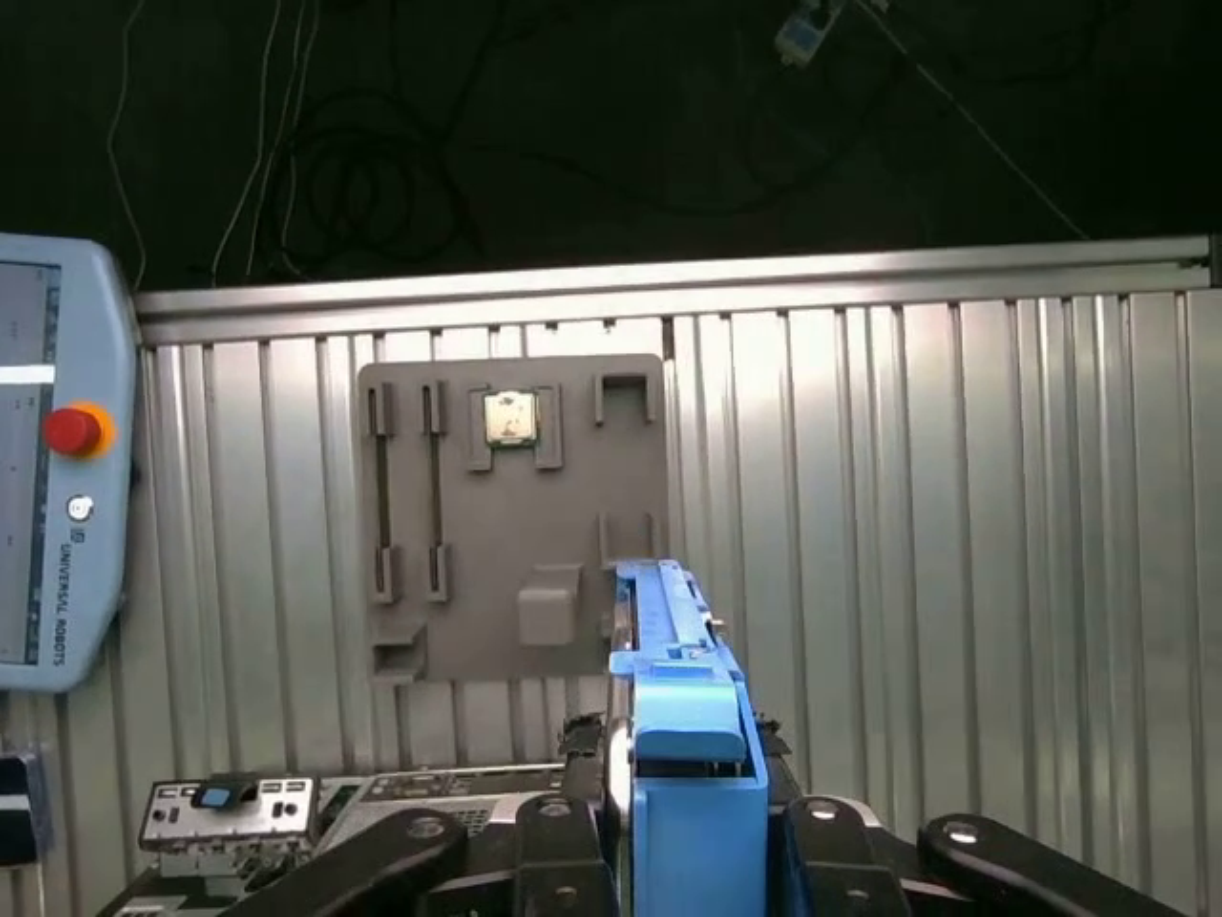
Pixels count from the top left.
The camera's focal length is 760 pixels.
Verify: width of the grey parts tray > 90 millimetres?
Yes
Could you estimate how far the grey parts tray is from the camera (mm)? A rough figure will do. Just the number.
514
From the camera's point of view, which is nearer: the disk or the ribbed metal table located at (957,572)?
disk
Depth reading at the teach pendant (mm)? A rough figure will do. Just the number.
481
